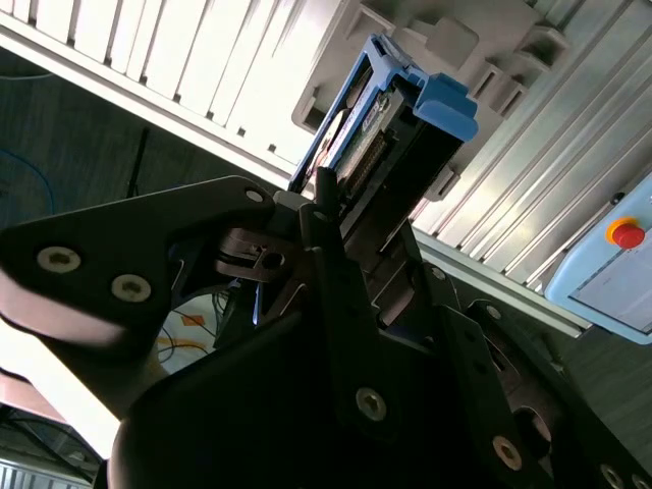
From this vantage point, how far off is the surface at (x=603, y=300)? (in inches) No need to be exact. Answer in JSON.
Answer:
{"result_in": 21}
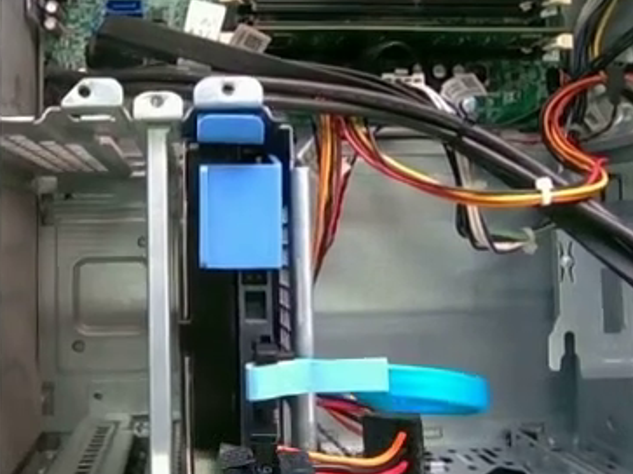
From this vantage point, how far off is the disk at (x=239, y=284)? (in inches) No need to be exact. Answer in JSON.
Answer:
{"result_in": 7}
